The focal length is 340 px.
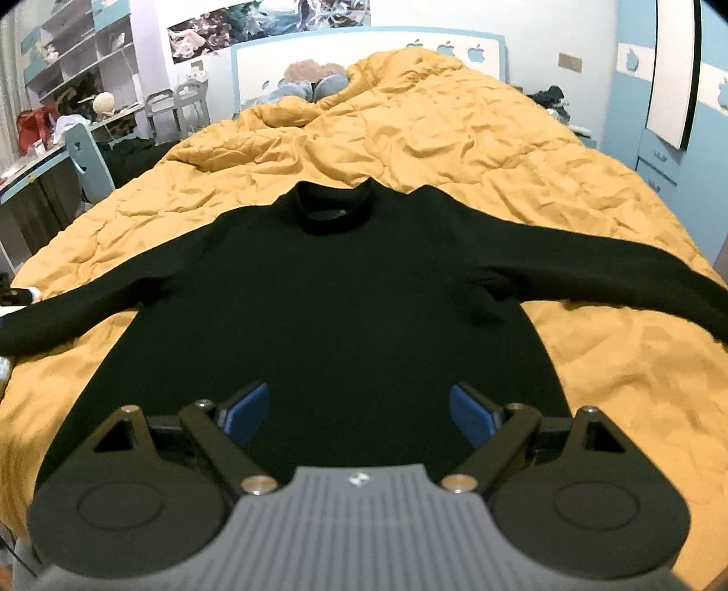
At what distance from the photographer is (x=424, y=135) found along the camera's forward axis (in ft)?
2.313

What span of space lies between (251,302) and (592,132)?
2.372 meters

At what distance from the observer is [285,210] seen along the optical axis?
21.69 inches

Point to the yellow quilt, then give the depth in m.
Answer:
[455,137], 0.682 m

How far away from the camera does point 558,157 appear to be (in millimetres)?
541

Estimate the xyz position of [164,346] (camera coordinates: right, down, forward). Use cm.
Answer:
(-22.6, 4.4, 34.7)

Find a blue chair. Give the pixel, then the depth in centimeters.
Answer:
(87, 159), 94.5 centimeters

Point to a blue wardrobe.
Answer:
(674,114)

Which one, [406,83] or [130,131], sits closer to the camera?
[406,83]

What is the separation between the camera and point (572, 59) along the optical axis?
1.347 meters

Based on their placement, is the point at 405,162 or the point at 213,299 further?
the point at 405,162

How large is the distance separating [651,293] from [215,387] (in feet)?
1.573

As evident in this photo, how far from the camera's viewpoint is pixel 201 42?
1.459 m

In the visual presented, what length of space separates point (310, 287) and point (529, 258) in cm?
27.6

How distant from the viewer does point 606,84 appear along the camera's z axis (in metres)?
1.390

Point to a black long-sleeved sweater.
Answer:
[328,296]

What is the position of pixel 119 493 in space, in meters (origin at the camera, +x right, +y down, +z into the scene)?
(-0.045, 0.035, 0.045)

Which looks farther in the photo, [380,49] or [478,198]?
[380,49]

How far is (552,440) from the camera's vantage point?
8.0cm

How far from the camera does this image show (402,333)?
13.73 inches

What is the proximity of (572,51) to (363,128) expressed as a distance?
5.863 feet
